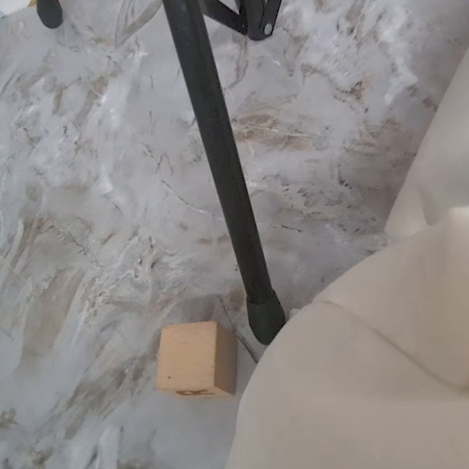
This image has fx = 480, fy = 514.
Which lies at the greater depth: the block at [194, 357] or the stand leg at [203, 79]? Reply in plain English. In this photo, of the block at [194, 357] and the stand leg at [203, 79], the more distant one is the block.
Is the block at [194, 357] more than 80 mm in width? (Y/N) N
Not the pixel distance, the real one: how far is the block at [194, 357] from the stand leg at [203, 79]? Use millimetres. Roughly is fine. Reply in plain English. The 3D distance between the block at [194, 357] and the stand leg at [203, 79] comes to 118 mm.
